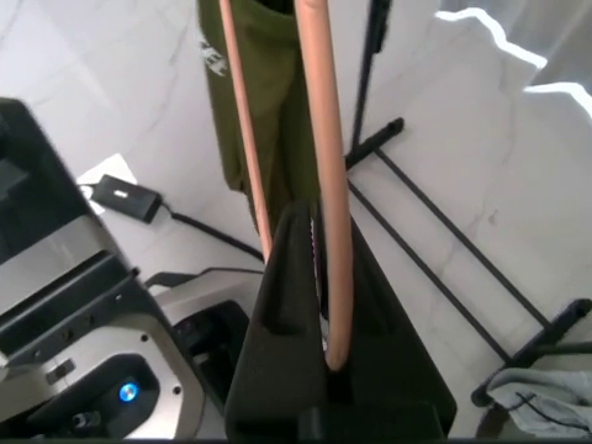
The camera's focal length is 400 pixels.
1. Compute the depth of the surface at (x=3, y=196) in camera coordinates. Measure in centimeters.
About 42.3 centimeters.
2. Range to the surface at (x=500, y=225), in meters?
About 1.169 meters.
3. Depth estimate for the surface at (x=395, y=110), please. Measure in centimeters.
About 131.6 centimeters.
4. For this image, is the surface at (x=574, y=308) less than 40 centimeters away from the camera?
No.
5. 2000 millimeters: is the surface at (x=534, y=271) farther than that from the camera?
No.
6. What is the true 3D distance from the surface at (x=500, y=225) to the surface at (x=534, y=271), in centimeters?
About 15.5 centimeters.
